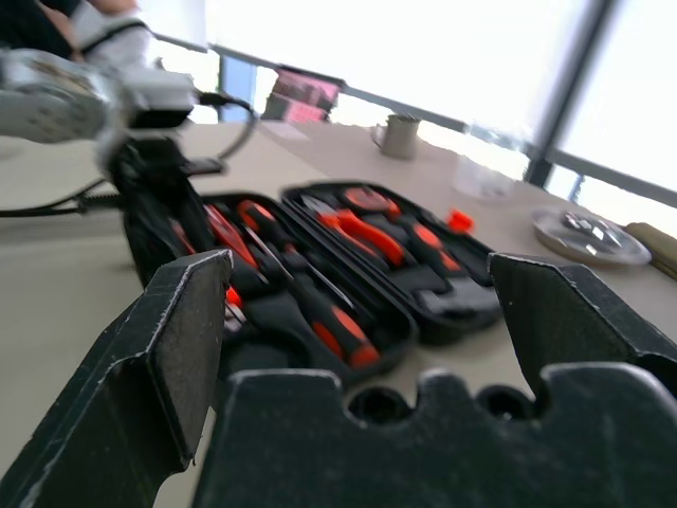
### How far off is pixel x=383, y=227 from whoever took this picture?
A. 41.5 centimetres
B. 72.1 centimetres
A

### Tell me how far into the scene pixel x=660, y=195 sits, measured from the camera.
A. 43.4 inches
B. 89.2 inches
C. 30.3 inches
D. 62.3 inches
C

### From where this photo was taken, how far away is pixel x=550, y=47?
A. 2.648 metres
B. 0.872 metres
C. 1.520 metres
B

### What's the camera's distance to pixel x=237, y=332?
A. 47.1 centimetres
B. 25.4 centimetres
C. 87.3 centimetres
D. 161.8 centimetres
B

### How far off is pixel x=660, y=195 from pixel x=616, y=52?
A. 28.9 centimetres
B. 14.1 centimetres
A

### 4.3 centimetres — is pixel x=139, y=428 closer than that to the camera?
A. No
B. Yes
A

